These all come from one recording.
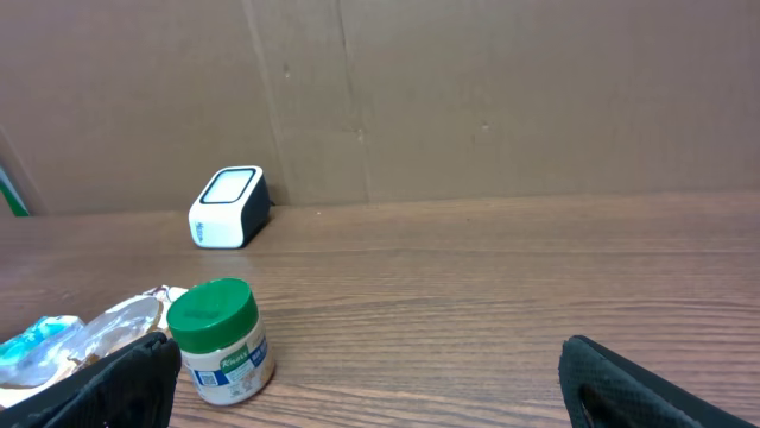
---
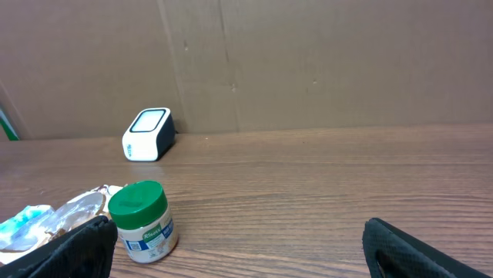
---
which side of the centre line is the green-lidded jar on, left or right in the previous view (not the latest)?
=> Left
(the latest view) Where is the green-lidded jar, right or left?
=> Left
